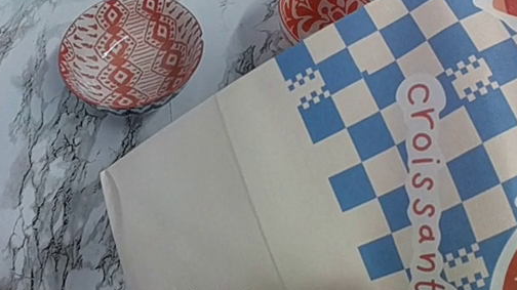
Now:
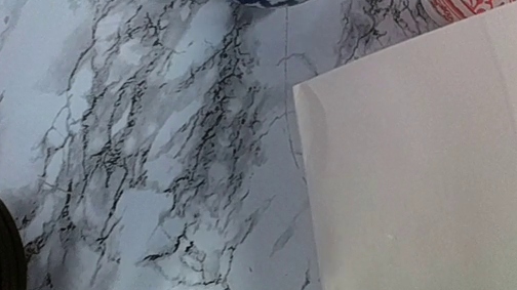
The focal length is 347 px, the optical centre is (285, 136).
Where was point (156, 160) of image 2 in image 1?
[87, 246]
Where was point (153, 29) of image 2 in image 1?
[70, 147]
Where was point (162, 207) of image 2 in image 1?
[96, 280]
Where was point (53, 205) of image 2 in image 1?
[23, 289]
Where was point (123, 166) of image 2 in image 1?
[65, 254]
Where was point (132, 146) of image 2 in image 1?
[69, 238]
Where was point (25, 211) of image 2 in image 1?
out of view
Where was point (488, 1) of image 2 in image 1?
hidden
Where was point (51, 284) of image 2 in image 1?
out of view
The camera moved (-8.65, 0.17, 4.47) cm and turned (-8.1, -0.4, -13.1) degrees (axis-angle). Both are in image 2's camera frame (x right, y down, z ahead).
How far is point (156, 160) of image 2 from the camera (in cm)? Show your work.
Same point in image 1: (87, 246)
Lens distortion: too large to triangulate
Depth ≈ 18.6 cm
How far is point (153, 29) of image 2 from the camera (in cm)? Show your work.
Same point in image 1: (70, 147)
Lens distortion: too large to triangulate
Depth ≈ 20.4 cm
